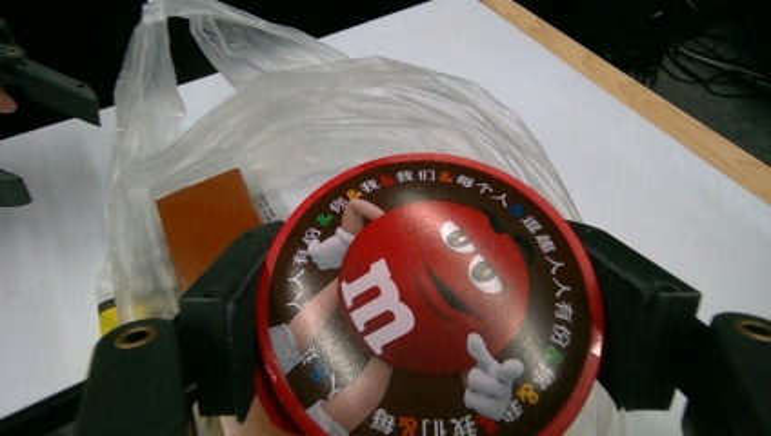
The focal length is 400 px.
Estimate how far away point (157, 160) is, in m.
0.224
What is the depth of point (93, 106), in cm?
22.8
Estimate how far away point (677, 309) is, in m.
0.065
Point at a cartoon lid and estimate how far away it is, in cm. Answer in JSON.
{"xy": [430, 304], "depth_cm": 7.6}
